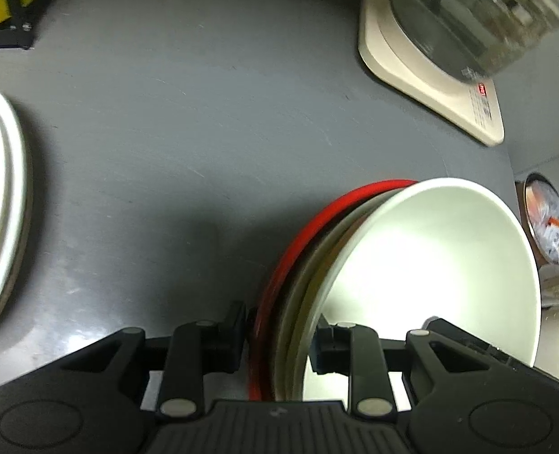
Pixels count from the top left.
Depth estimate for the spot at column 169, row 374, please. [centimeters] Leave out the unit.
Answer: 7.2
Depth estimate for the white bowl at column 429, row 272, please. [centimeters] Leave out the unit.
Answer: 19.3
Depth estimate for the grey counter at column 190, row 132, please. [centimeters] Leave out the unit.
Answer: 23.8
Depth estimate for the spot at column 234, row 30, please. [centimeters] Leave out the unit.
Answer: 27.5
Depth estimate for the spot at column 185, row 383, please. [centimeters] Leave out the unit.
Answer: 6.9
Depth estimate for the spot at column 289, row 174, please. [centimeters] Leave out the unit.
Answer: 25.8
